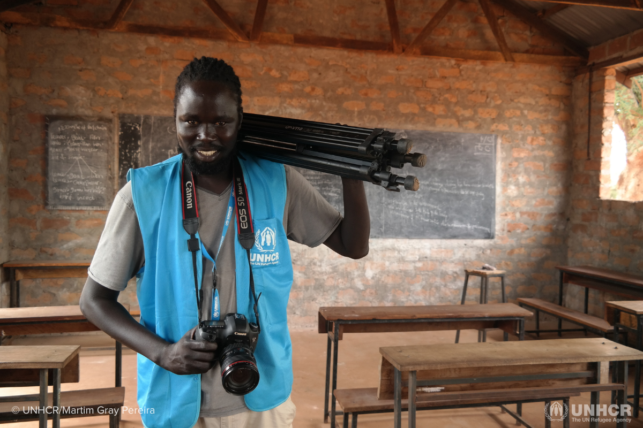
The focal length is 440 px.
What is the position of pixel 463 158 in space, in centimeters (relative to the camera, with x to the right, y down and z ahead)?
(163, -64, 508)

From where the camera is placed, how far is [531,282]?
529 centimetres

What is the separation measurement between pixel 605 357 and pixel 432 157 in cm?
322

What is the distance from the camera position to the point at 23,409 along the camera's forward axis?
6.86 ft

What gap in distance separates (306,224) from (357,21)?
424 cm

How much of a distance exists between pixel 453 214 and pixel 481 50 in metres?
1.94

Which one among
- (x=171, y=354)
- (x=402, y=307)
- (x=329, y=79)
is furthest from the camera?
(x=329, y=79)

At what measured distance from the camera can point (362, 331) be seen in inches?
117

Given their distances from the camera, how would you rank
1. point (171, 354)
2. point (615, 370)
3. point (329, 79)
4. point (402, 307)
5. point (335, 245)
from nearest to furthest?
point (171, 354) → point (335, 245) → point (615, 370) → point (402, 307) → point (329, 79)

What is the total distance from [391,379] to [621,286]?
3134 millimetres

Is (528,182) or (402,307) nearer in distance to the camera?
(402,307)

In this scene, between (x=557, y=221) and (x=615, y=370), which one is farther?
(x=557, y=221)

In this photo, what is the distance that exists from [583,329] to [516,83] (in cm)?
284

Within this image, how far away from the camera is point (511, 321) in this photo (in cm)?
309

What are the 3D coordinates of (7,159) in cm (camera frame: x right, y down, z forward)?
(-302, -52, 427)

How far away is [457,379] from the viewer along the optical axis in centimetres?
207

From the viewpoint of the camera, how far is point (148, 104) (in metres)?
4.49

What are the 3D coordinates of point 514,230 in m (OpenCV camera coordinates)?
(2.27, 0.19, 5.22)

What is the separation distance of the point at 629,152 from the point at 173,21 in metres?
6.89

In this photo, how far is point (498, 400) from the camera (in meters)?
2.16

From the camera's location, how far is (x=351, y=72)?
4867 mm

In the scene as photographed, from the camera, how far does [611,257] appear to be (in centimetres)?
471

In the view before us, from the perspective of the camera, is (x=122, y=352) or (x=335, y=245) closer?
(x=335, y=245)
